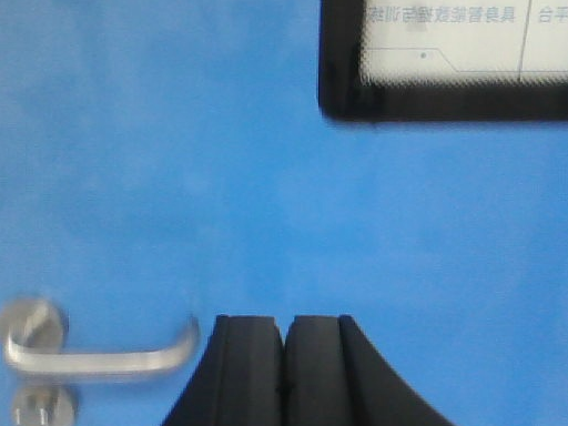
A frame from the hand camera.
Camera distance of the spot at pixel (118, 250)? (Unit: inches)
Answer: 15.5 inches.
What's the depth of the spot at pixel (284, 175) in this frame? (Unit: inches)
Answer: 14.6 inches.
How far are the spot at pixel (284, 175) and the spot at pixel (107, 256) from each other? (Unit: inches)
Answer: 5.5 inches.
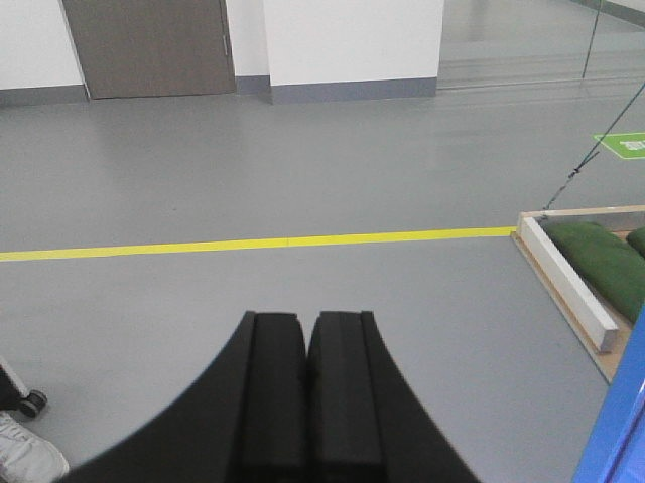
Camera distance of the spot at pixel (509, 119)? (Unit: inches)
Answer: 99.8 inches.
What's the depth of the spot at pixel (197, 218) in this frame? (Unit: inches)
Answer: 74.6 inches.
How far are the spot at pixel (197, 218) and the spot at pixel (96, 227) from each other? (Unit: inches)
Answer: 14.6 inches.
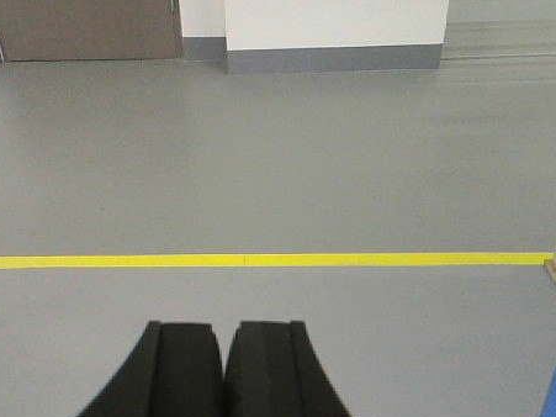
Camera distance of the spot at pixel (379, 186)? (Unit: inches)
Answer: 76.8 inches.
What's the depth of the spot at pixel (21, 91) in this frame? (Unit: inches)
Answer: 106.3 inches.
How far are the spot at pixel (407, 320) and the spot at pixel (21, 91) from each other? (Unit: inches)
Answer: 82.1 inches.
